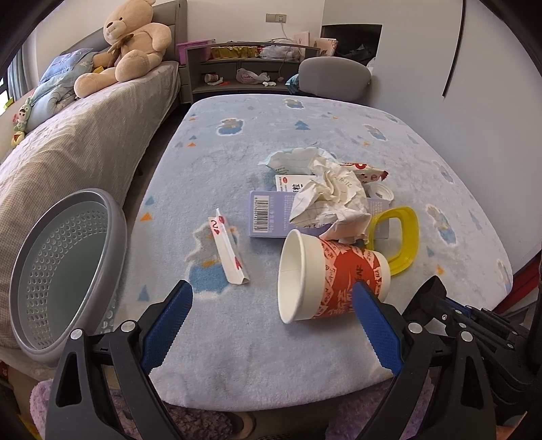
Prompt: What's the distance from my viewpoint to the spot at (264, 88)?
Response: Estimated at 1.051 m.

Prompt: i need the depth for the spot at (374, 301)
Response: About 0.088 m.

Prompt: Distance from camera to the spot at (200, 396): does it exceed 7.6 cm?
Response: yes

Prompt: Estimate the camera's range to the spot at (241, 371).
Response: Its depth is about 0.140 m.

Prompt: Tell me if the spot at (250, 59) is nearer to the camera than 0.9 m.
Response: no

